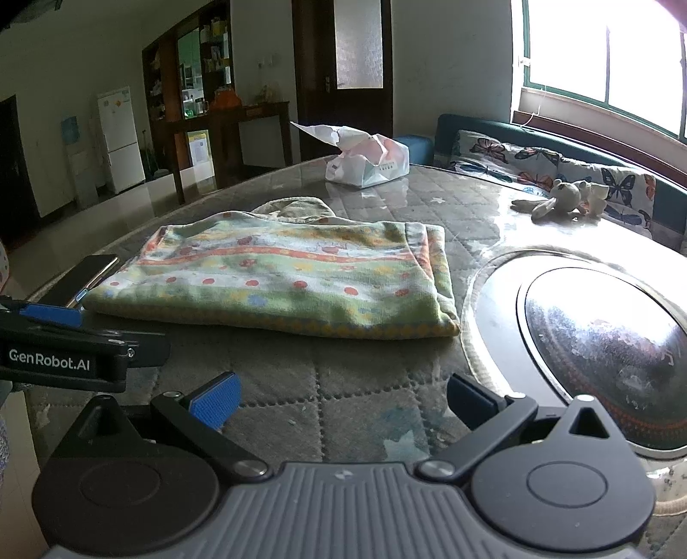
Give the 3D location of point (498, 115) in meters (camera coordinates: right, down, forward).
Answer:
(0.903, -1.063, 1.481)

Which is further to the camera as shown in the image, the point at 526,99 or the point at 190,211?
the point at 526,99

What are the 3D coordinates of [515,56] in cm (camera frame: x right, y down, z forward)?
(100.8, -141.7, 125.9)

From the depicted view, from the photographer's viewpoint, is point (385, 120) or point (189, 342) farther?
point (385, 120)

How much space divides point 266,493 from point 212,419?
0.056m

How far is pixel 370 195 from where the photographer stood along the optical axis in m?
0.438

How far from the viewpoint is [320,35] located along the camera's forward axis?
6.476 feet

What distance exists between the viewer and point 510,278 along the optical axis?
26.7cm

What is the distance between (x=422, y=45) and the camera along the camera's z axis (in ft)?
4.832

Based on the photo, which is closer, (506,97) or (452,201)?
(452,201)

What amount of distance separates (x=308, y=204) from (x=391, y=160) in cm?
20.9

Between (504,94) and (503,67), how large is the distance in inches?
6.74

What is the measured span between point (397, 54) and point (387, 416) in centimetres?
219.5

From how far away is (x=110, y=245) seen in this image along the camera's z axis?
0.358 metres

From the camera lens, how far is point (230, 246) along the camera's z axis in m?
0.267

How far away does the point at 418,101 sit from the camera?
5.602 ft

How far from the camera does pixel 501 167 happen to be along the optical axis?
1396 millimetres
